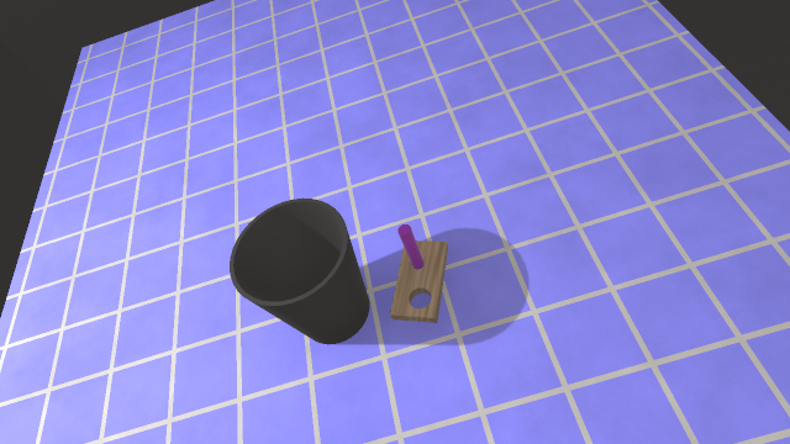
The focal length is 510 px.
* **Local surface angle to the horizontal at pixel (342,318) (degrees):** 82
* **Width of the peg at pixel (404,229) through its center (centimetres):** 1.0
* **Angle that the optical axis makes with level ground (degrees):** 52
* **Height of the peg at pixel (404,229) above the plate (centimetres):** 5.0
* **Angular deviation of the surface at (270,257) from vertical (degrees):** 8
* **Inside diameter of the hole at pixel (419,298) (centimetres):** 1.8
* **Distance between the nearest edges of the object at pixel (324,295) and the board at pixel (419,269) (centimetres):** 2.0
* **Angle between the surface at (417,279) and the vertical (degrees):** 90
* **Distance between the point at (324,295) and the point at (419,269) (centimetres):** 10.6
